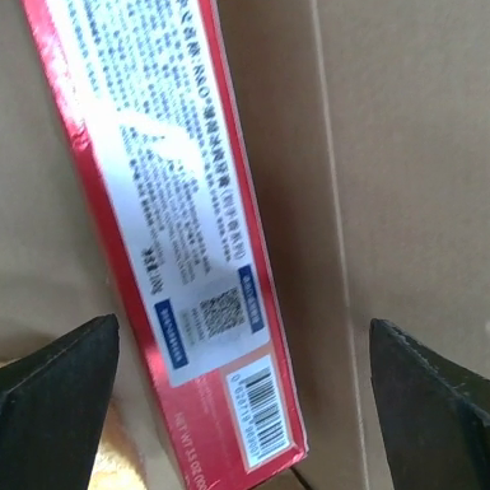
Question: If the image were rotated a full 360 degrees, which side would the box at pixel (381, 80) be on, right or left?
Answer: Right.

Question: Imagine wiping the image blank with a sideways stroke beginning at the right border. Does the box at pixel (381, 80) vanish ahead of the centre point?
Answer: Yes.

